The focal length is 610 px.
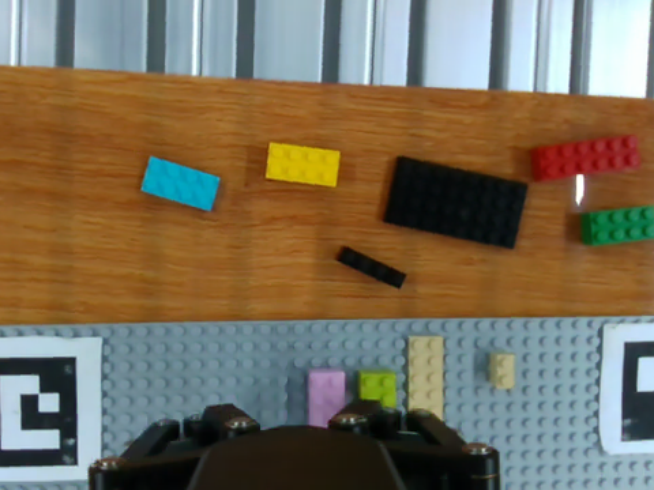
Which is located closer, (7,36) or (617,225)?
(7,36)

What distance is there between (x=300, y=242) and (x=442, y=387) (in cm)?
9.7

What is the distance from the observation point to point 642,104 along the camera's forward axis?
30.8 cm

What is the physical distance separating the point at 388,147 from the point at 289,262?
0.071 meters

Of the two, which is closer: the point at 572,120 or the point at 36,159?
the point at 36,159

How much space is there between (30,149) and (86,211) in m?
0.036

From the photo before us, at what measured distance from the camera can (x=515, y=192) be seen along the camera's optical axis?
294 millimetres

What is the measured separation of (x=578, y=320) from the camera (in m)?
0.306

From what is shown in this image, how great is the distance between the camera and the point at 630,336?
1.015ft

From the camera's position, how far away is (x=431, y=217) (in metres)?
0.290

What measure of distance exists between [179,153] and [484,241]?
5.83 inches

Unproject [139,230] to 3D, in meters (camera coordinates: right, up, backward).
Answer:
(-0.086, 0.007, -0.278)

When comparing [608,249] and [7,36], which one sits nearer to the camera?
[7,36]

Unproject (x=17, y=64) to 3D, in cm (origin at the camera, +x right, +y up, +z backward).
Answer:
(-13.7, 8.0, -26.9)

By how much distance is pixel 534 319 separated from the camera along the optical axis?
0.996 feet

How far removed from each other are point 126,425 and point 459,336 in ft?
0.533

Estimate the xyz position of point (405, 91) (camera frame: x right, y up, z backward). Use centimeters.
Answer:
(3.7, 7.2, -29.1)

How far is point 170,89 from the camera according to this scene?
0.277m

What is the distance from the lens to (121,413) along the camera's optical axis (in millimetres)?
279

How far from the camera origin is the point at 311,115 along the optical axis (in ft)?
0.939

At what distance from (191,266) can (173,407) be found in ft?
0.218
